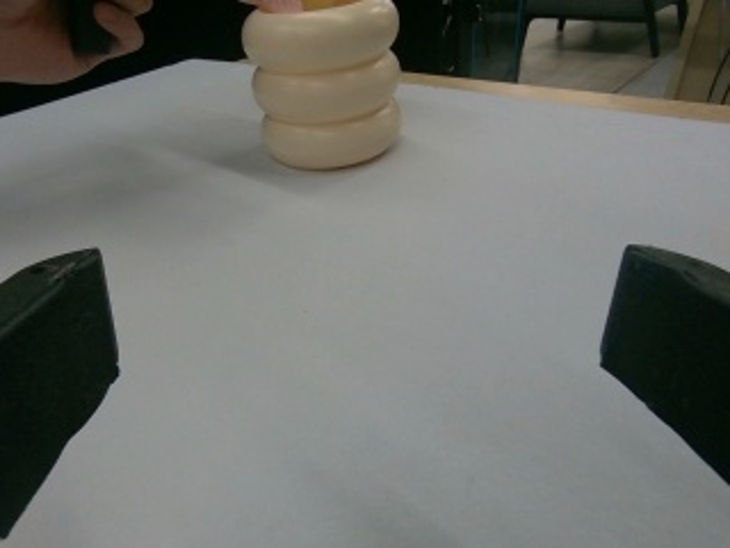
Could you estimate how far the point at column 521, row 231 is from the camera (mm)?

262mm

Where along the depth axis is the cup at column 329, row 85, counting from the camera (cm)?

30.9cm

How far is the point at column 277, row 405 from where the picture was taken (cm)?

18.0cm

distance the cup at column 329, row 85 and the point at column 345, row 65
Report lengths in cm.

1.5cm

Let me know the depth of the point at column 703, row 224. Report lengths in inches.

10.0in

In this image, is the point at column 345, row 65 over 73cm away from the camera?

No

